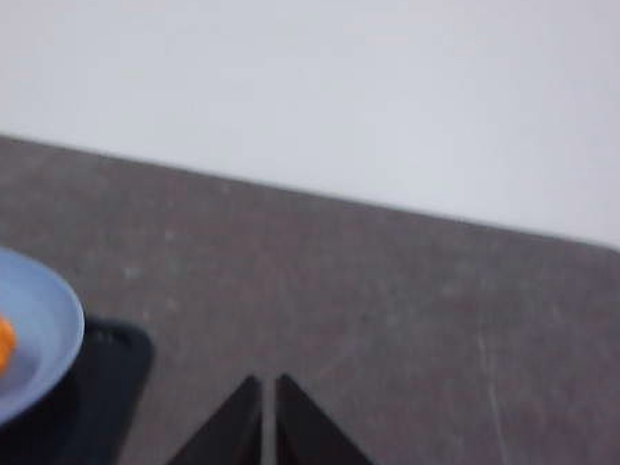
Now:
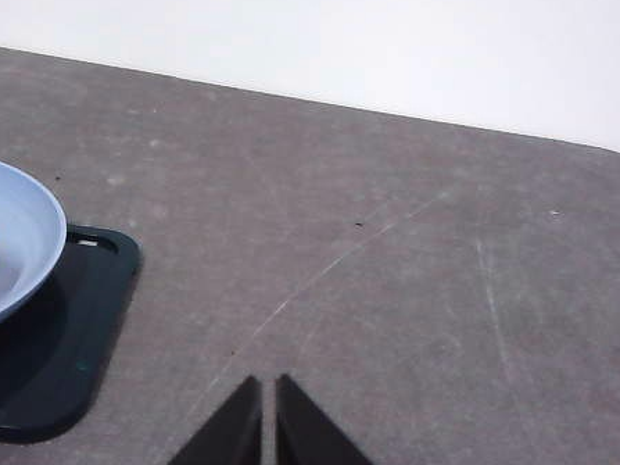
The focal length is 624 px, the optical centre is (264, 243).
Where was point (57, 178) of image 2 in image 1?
[77, 270]
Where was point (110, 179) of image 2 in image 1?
[126, 271]
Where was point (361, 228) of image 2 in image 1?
[366, 323]
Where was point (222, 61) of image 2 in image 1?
[235, 156]
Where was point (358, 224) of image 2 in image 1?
[364, 319]
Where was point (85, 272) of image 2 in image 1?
[98, 366]
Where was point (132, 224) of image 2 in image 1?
[145, 316]
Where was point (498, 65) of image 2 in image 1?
[498, 165]
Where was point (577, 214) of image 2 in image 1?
[578, 312]
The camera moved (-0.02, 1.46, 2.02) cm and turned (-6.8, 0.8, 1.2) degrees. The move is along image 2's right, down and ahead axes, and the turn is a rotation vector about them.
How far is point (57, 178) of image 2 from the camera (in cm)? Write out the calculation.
Same point in image 1: (77, 270)
Lens distortion: small
Without the rotation = (77, 270) rotated by (6.8, -0.8, -1.2) degrees = (67, 200)
Parallax in y = 200 - 178 = 22 px
Pixels from centre = 200 - 243 = -43 px
Depth = (focal length * move down - pixels from centre * move ahead) / parallax = (624 * 1.46 - (-43) * 2.02) / 22 = (911.04 - (-86.86)) / 22 = 997.9 / 22 = 45.4 cm
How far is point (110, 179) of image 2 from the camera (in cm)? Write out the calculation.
Same point in image 1: (126, 271)
Lens distortion: small
Without the rotation = (126, 271) rotated by (6.8, -0.8, -1.2) degrees = (116, 200)
Parallax in y = 200 - 179 = 21 px
Pixels from centre = 200 - 243 = -43 px
Depth = (focal length * move down - pixels from centre * move ahead) / parallax = (624 * 1.46 - (-43) * 2.02) / 21 = (911.04 - (-86.86)) / 21 = 997.9 / 21 = 47.5 cm
